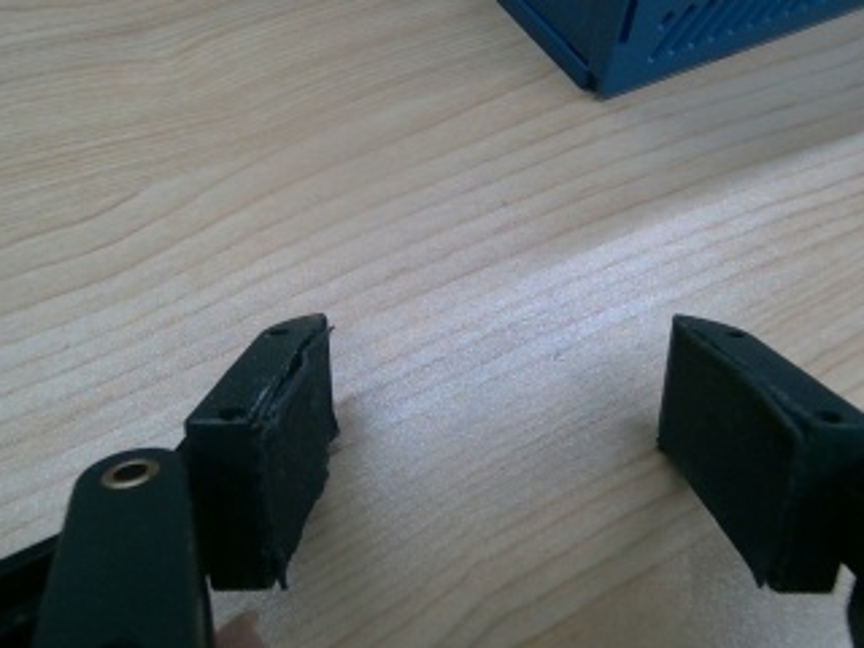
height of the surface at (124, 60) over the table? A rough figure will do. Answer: About 0 inches
